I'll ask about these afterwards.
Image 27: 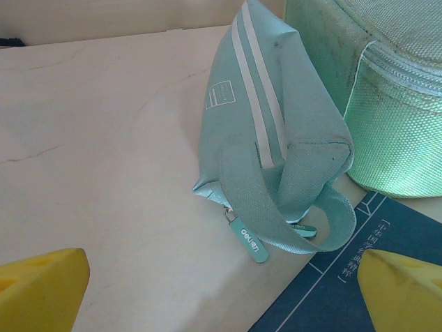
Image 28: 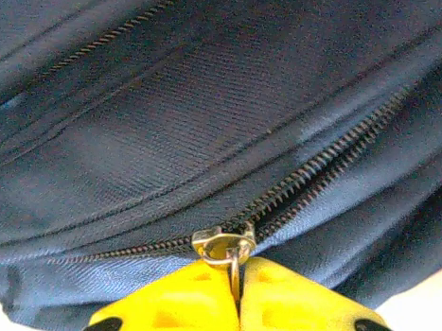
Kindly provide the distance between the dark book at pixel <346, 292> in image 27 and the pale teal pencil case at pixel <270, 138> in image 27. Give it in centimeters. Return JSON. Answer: {"answer_cm": 9.7}
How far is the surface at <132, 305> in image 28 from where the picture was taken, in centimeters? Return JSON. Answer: {"answer_cm": 7.1}
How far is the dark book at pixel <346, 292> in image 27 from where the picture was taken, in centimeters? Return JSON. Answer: {"answer_cm": 14.1}
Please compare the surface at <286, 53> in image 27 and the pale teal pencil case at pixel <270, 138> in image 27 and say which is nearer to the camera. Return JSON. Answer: {"answer": "pale teal pencil case at pixel <270, 138> in image 27"}
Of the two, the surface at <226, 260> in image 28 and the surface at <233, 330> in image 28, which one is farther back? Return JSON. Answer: {"answer": "surface at <226, 260> in image 28"}
